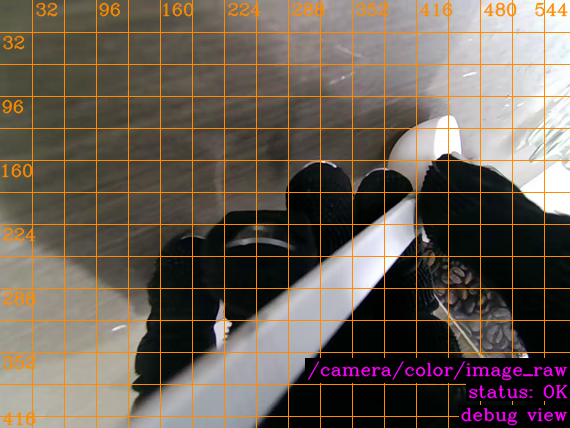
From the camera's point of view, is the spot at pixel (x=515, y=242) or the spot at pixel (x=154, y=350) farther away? The spot at pixel (x=154, y=350) lies farther out.
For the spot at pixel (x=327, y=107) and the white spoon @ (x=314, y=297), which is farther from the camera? Looks like the spot at pixel (x=327, y=107).
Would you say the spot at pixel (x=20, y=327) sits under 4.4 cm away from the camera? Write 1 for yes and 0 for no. 0
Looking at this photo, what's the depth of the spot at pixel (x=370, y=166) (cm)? About 12.8 cm from the camera.
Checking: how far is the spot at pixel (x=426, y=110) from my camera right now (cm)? About 11.7 cm.
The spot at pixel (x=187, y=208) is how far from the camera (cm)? Maybe 8.6 cm.
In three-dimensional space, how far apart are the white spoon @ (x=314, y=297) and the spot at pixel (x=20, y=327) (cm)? Estimated: 7.7 cm.
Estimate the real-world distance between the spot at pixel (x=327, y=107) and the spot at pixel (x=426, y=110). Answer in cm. Somewhere around 5.5 cm.
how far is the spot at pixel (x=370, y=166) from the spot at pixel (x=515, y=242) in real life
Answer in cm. approx 7.3 cm
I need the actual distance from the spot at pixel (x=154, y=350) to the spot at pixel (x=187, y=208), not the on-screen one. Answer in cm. Approximately 4.1 cm.
